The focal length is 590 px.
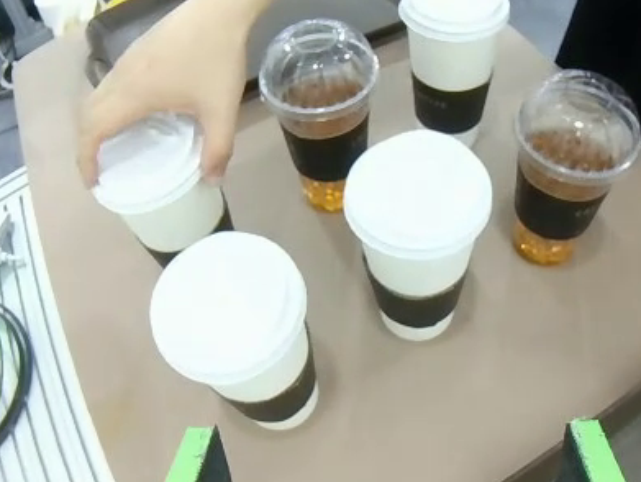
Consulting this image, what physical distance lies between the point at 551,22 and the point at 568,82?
1959 mm

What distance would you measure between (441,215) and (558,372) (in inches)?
7.80

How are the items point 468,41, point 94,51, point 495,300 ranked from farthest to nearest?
point 94,51, point 495,300, point 468,41

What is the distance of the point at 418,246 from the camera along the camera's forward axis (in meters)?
0.327

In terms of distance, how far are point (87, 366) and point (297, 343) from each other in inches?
10.10

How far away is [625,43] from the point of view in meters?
0.538

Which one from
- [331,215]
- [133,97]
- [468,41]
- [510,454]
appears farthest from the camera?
[331,215]

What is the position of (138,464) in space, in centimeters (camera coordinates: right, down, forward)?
(-15.1, 17.6, 44.1)

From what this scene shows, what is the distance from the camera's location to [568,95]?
370mm

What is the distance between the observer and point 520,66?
63.3 cm

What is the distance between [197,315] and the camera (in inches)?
12.42

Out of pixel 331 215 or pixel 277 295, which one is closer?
pixel 277 295

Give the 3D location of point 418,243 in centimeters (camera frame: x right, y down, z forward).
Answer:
(5.5, 0.1, 32.7)

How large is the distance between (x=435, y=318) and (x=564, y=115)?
17.3 cm

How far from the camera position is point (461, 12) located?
0.436 metres

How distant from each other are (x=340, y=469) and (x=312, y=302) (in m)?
0.145

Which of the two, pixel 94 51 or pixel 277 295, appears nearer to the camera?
pixel 277 295

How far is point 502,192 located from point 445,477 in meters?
0.271

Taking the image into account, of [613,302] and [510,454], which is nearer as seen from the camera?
[510,454]

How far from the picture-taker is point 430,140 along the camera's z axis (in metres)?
0.360

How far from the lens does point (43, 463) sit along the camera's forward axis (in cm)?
59.9

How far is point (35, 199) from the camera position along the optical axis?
0.619m

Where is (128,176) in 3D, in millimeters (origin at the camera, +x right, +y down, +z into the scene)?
(-103, -35, 306)
